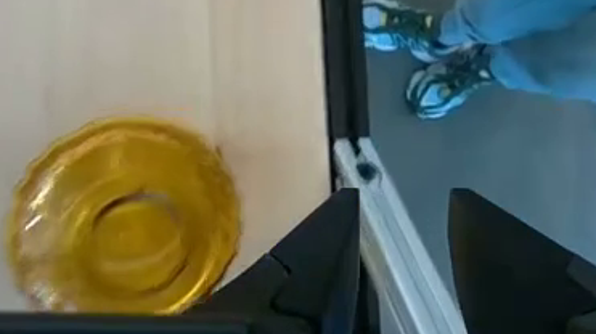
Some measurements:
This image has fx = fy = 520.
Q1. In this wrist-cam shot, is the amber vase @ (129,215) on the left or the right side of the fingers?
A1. left

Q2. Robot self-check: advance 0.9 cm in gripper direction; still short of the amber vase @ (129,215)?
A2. yes

